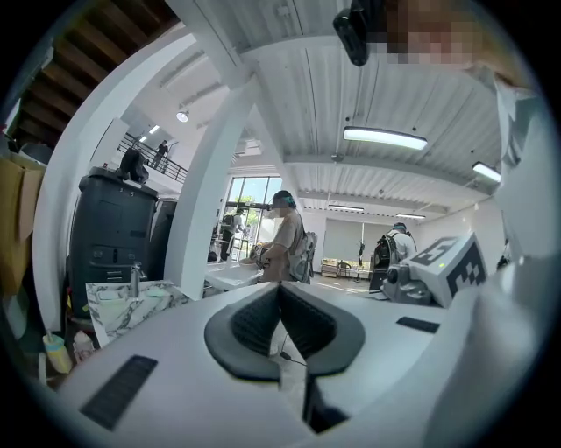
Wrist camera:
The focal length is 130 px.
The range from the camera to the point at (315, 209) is 537.4 cm.
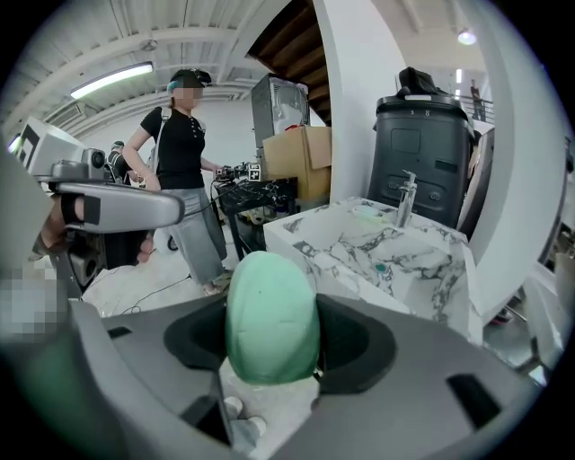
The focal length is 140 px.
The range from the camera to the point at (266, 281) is 7.5 cm.
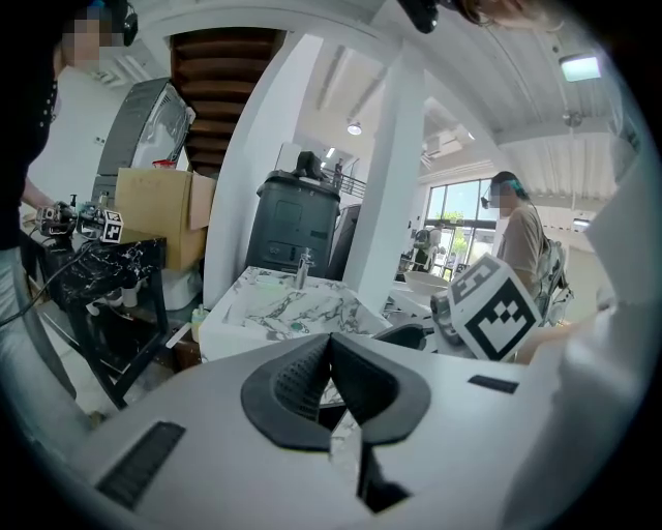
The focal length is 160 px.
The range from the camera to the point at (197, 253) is 71.5 cm.
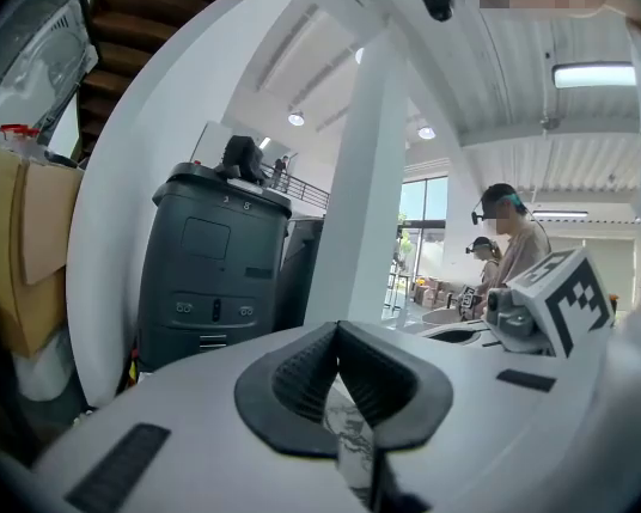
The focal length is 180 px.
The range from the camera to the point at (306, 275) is 106.1 cm.
